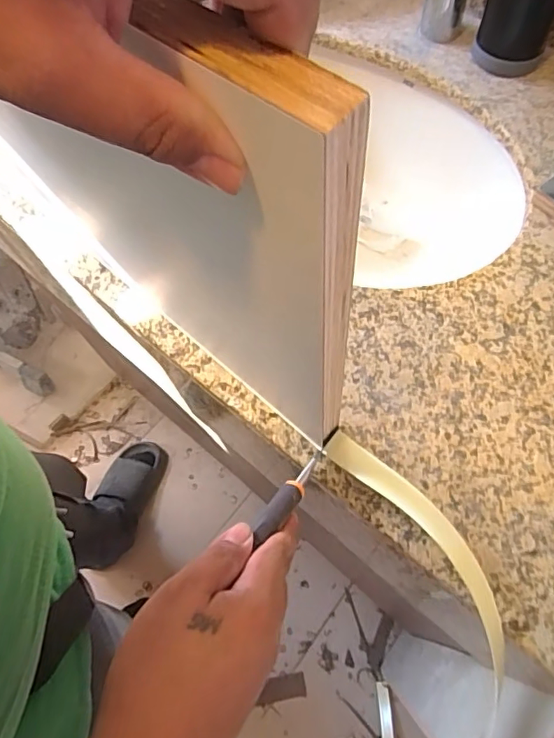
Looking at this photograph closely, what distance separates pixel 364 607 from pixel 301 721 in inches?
9.20

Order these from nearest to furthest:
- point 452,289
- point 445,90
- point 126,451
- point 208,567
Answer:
point 208,567 < point 452,289 < point 445,90 < point 126,451

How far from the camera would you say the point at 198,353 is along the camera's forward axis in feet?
1.42

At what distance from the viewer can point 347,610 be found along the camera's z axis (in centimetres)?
114.5

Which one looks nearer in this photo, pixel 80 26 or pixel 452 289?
pixel 80 26

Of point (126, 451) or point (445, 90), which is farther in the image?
point (126, 451)

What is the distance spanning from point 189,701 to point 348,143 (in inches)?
9.76

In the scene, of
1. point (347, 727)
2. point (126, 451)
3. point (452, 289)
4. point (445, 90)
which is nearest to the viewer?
point (452, 289)

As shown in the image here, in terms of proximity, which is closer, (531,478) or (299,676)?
(531,478)

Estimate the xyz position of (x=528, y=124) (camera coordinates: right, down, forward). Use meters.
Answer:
(0.277, -0.269, 0.506)

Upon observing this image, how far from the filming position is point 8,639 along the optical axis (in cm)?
28.3

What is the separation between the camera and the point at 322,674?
3.623ft

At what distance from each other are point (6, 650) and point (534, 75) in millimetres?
702

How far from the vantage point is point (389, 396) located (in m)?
0.40

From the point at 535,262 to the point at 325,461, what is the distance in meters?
0.27

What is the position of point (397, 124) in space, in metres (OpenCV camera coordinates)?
(0.164, -0.332, 0.636)

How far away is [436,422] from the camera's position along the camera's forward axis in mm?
392

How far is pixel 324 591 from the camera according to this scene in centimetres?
116.4

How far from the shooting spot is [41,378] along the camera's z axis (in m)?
1.38

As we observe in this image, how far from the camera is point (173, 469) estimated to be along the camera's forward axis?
1292 millimetres

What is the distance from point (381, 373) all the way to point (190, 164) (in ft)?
0.97

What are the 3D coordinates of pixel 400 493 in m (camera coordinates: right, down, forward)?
(0.087, 0.084, 0.359)

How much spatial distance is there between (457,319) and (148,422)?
3.415ft
